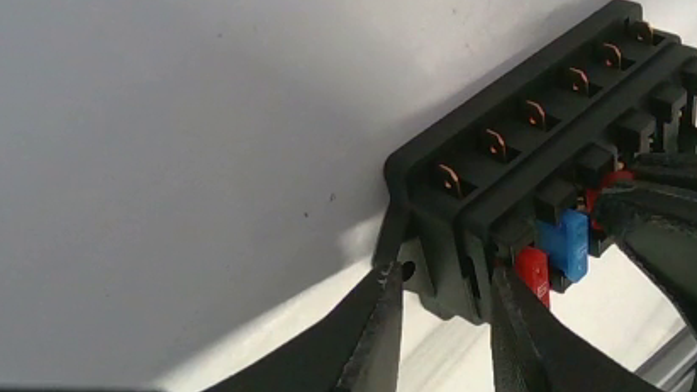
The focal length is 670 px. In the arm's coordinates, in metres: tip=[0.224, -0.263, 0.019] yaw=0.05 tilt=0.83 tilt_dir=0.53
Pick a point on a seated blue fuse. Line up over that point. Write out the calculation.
Seated blue fuse: pixel (563, 240)
Where the gripper would land: (419, 270)
Gap right in the picture ≈ 0.019 m
Gap up in the picture ≈ 0.012 m
Picture right, in the arm's axes = (cos(yaw), sin(yaw)) = (cos(0.05), sin(0.05)) = (0.999, 0.050)
Picture up, in the arm's axes = (-sin(yaw), cos(yaw)) = (-0.050, 0.999)
Move = gap right × picture right + gap up × picture up = 0.019 × (0.999, 0.050) + 0.012 × (-0.050, 0.999) = (0.018, 0.013) m
Target = tip + move = (0.224, -0.263) + (0.018, 0.013) = (0.242, -0.250) m
Length of the move = √(0.018² + 0.013²) = 0.022 m
Lined up already (within 0.02 m)? 0.022 ≥ 0.02, so no
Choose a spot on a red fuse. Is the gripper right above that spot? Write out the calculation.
Red fuse: pixel (533, 265)
Where the gripper would land: (419, 270)
Gap right in the picture ≈ 0.007 m
Gap up in the picture ≈ 0.013 m
Picture right, in the arm's axes = (cos(yaw), sin(yaw)) = (cos(0.05), sin(0.05)) = (0.999, 0.050)
Picture up, in the arm's axes = (-sin(yaw), cos(yaw)) = (-0.050, 0.999)
Move = gap right × picture right + gap up × picture up = 0.007 × (0.999, 0.050) + 0.013 × (-0.050, 0.999) = (0.006, 0.013) m
Target = tip + move = (0.224, -0.263) + (0.006, 0.013) = (0.230, -0.250) m
Length of the move = √(0.006² + 0.013²) = 0.014 m
Lined up (within 0.02 m)? 0.014 < 0.02, so yes
